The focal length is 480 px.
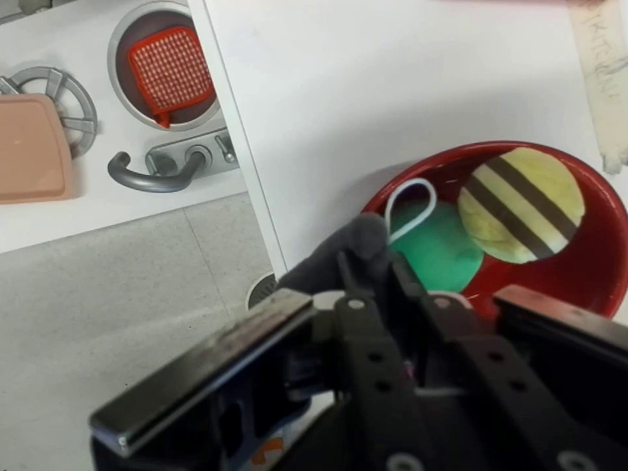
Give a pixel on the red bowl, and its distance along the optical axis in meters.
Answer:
(599, 261), 0.279 meters

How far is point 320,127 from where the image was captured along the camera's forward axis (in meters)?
0.286

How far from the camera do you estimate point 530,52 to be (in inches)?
10.63

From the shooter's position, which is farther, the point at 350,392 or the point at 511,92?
the point at 511,92

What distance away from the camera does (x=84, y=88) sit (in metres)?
0.628

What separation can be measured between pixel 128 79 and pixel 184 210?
1.792ft

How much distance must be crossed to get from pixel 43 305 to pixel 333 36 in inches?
50.42

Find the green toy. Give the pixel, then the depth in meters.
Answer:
(439,255), 0.259 meters

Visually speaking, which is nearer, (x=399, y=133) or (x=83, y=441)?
(x=399, y=133)

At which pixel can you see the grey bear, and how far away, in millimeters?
(325, 265), 167 millimeters

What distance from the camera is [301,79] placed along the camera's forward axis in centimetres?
27.6

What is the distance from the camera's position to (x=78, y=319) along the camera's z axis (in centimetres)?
128.4

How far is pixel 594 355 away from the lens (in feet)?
0.354

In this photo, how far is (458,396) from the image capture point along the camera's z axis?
3.86 inches

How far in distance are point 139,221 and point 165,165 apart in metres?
0.582

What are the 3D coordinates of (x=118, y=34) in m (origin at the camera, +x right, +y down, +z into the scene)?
(-0.250, -0.258, 0.602)

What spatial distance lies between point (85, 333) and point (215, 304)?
0.382 meters

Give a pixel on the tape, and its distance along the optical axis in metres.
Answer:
[617,130], 0.288 metres

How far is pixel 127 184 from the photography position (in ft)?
1.710

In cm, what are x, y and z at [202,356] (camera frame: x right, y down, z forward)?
(-2.4, 2.6, 10.4)

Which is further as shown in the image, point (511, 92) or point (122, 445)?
point (511, 92)
